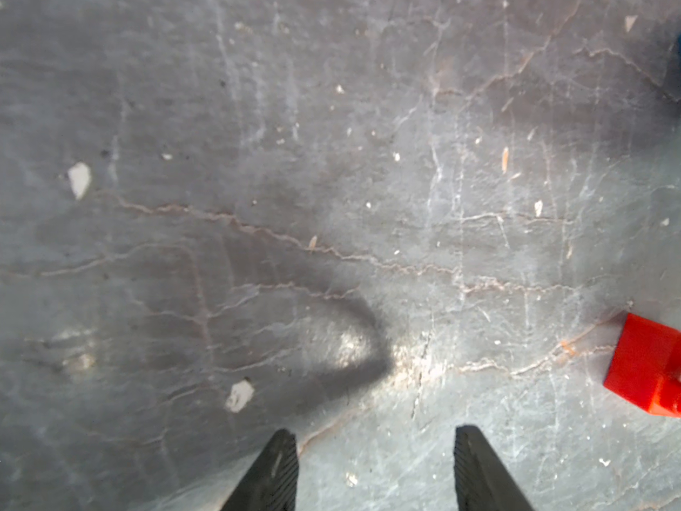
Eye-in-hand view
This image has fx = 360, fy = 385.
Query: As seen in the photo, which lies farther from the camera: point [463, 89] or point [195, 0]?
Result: point [463, 89]
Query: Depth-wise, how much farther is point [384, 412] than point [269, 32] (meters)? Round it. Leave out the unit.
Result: 0.03
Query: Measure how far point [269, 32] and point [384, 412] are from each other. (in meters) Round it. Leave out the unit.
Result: 0.10
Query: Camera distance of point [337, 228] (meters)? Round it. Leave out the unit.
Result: 0.10
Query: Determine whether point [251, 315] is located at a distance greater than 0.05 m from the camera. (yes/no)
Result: yes
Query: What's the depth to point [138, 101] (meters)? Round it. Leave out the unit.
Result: 0.08
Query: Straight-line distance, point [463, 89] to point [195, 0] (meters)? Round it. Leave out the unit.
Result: 0.07
